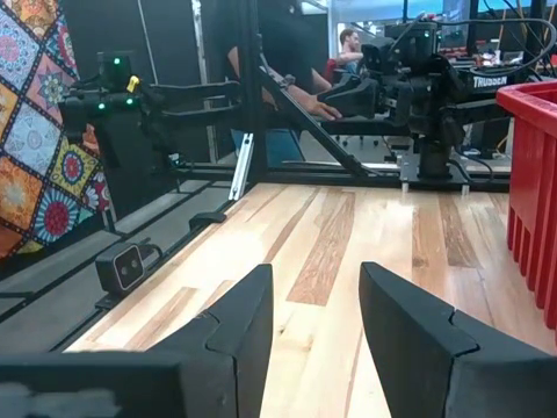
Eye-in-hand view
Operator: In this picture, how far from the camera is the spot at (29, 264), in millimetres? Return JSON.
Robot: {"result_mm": 2152}
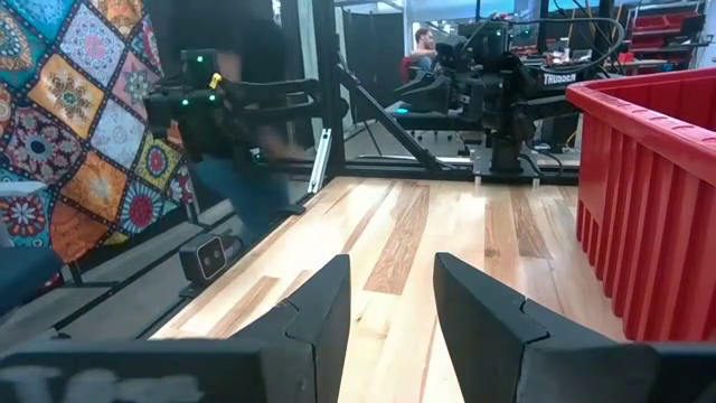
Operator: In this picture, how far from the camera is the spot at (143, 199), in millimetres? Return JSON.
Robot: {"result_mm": 2232}
